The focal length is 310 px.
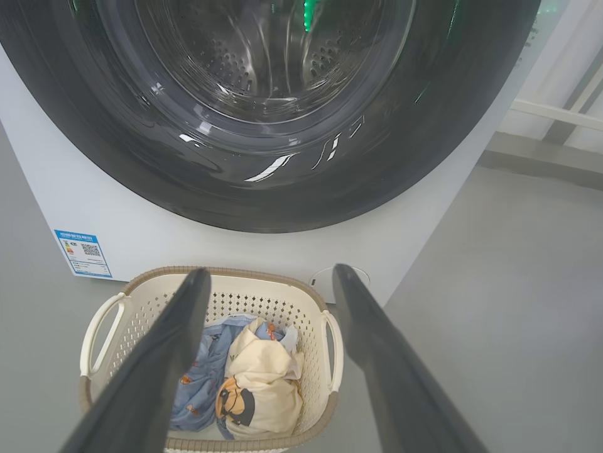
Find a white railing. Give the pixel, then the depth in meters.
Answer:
[588, 119], 1.227 meters

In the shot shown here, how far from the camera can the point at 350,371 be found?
20.43 inches

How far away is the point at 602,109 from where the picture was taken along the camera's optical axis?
1209 mm

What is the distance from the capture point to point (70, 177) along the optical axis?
15.18 inches

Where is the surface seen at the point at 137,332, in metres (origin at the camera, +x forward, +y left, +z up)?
(0.427, 0.233, -0.151)

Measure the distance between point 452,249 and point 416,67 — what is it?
0.63 metres

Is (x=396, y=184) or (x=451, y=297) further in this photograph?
(x=451, y=297)

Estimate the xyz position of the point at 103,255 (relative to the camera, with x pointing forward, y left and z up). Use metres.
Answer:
(0.489, 0.325, -0.049)

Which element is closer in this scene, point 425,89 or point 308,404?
point 425,89

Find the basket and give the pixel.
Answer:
(117, 314)

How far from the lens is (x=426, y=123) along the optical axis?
315mm

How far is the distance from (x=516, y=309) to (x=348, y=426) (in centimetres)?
48.0

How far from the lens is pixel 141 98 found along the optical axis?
327 mm

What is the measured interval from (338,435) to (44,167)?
54.5cm

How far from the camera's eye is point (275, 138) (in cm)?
38.0

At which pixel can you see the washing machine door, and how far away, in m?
(255,189), 0.373 m

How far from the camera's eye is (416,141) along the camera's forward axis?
0.33m

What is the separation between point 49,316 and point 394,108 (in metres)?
0.60

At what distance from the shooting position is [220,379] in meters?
0.42

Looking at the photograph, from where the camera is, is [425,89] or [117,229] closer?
[425,89]
